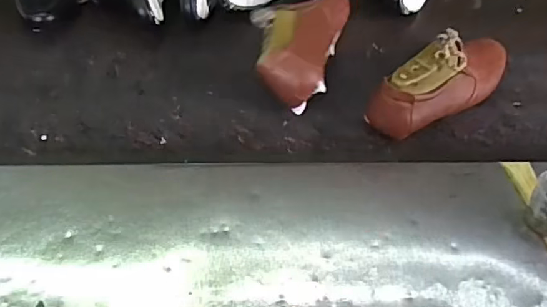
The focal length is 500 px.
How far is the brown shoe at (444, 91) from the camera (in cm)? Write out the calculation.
Edge pixels: (381, 133), (495, 40)
Real size across the line of sight ≈ 20.6 cm
Size in the image = √((495 - 381)² + (133 - 40)²) = 147 px
Depth = focal length · real size / size in the image = 500 · 20.6 / 147 = 70.1 cm
